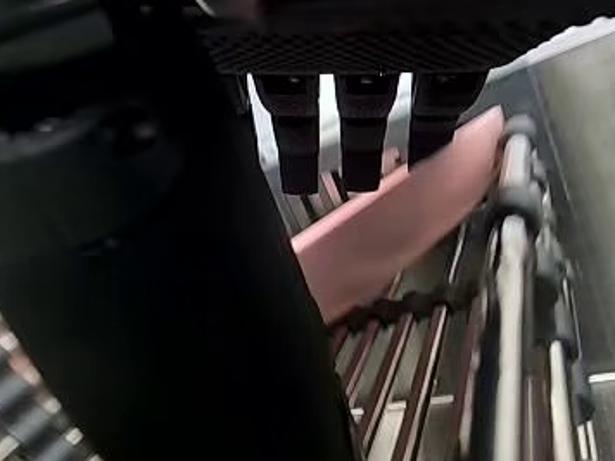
What distance is there between the spot at [434, 64] and the plate near [413, 214]? Measure in m.
0.069 m
Roughly how far is the spot at [66, 356] from the spot at [26, 246] in the actual scene? Measure in m.
0.012 m
How far is the spot at [429, 47] away from the spot at [308, 309]? Measure in m.
0.037 m
I'd like the distance from the camera to the plate near [413, 214]. Measure in m.
0.139 m
How far is the spot at [434, 64] from where the picture was taken? Measure in m.
0.073 m
Give me the depth of the spot at [429, 47]. Measure in m.
0.066 m
